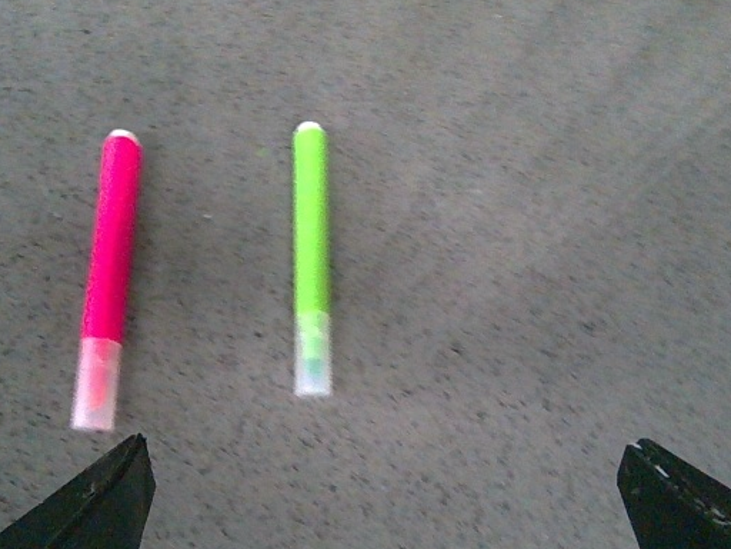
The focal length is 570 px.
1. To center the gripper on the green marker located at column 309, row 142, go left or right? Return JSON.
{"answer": "left"}
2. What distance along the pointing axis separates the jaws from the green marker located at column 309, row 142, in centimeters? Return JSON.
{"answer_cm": 20.1}
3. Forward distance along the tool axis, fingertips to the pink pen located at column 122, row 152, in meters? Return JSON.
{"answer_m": 0.176}
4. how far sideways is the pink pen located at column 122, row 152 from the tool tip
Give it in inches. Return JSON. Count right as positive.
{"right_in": -3.9}
